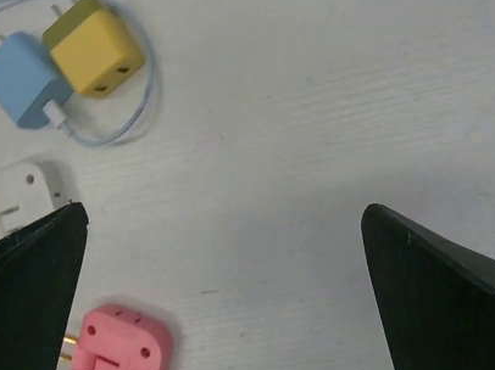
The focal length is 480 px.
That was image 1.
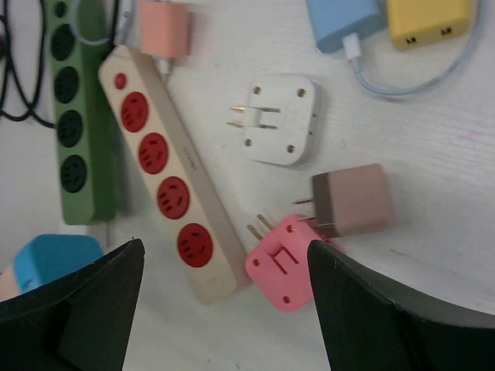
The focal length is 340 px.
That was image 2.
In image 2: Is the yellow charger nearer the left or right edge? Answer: right
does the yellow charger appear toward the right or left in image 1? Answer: left
